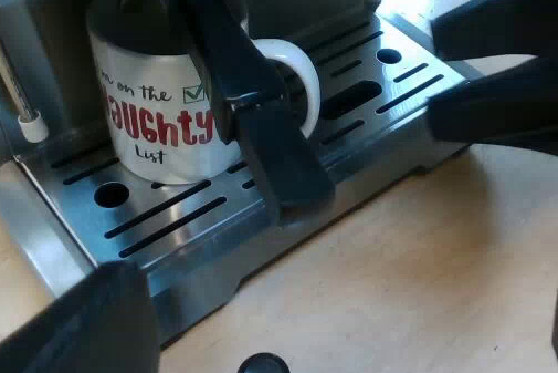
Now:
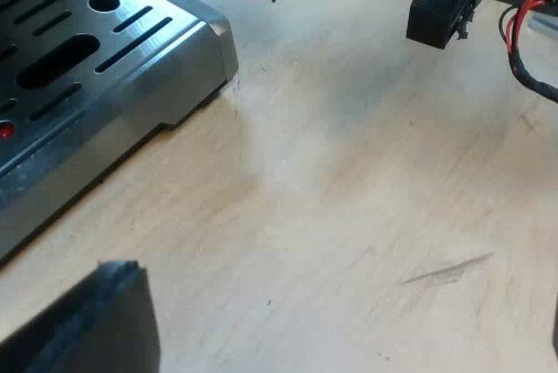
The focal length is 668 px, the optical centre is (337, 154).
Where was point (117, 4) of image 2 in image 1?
[399, 59]
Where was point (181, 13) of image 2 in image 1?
[452, 73]
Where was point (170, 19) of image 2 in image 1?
[442, 76]
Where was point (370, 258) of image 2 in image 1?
out of view
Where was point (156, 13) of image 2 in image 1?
[430, 70]
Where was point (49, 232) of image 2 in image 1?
[314, 241]
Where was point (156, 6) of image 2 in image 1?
[431, 64]
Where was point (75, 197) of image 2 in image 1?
[338, 216]
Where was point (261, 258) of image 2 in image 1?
[492, 305]
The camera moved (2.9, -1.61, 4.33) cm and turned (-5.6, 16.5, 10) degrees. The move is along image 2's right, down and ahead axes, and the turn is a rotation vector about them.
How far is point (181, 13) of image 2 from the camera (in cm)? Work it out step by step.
Match in image 1: (452, 73)
Lens distortion: small
Corrected for the turn = (452, 73) rotated by (5.6, -16.5, -10) degrees = (237, 4)
Parallax in x = 237 − 181 = 56 px
Pixels from centre = 237 − 337 = -100 px
Depth = (focal length × move right − pixels from centre × move ahead) / parallax = (668 × 2.9 − (-100) × 4.33) / 56 = (1937.2 − (-433)) / 56 = 2370.2 / 56 = 42.3 cm
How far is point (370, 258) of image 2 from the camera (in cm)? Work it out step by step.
Match in image 1: out of view, so can't triangulate
Depth by eye ≈ 40.8 cm
